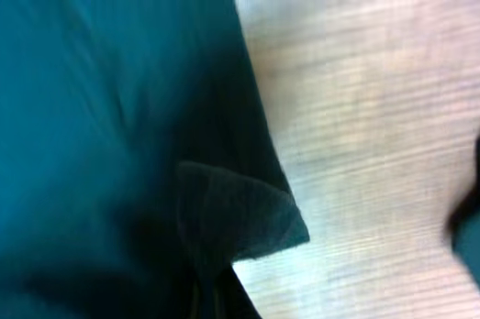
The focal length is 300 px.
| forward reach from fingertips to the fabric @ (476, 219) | 7.2 cm |
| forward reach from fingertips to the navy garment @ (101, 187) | 8.1 cm |
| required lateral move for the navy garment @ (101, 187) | Left |
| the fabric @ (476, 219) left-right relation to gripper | Right |
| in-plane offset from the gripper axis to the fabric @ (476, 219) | Right by 15.8 cm / down by 3.0 cm |
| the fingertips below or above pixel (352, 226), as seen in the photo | Below |
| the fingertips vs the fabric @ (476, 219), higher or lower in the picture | Lower |
